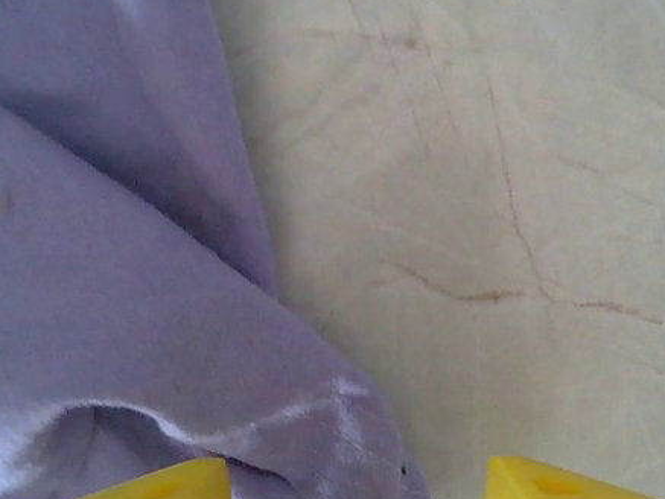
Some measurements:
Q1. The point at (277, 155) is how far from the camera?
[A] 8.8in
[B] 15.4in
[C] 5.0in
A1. C

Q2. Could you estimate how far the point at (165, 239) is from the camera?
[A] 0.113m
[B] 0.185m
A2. A

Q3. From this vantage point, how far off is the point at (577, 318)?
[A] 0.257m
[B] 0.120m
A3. B

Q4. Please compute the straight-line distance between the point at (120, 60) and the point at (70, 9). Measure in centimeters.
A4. 1.5cm

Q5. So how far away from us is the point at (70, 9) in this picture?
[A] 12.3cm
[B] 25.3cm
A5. A

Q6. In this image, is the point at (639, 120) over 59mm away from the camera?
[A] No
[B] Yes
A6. B

